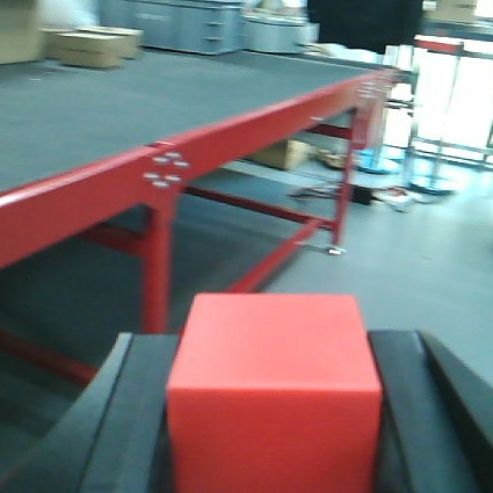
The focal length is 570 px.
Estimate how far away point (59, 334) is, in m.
1.922
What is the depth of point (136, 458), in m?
0.083
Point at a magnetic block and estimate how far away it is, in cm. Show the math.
Location: (274, 389)
Opposite edges: (167, 402), (381, 402)
Span in the image = 381 - 167 = 214 px
Real span ≈ 3.6 cm
Distance from the camera = focal length · real span / span in the image = 570 · 3.6 / 214 = 9.6 cm
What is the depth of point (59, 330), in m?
1.951
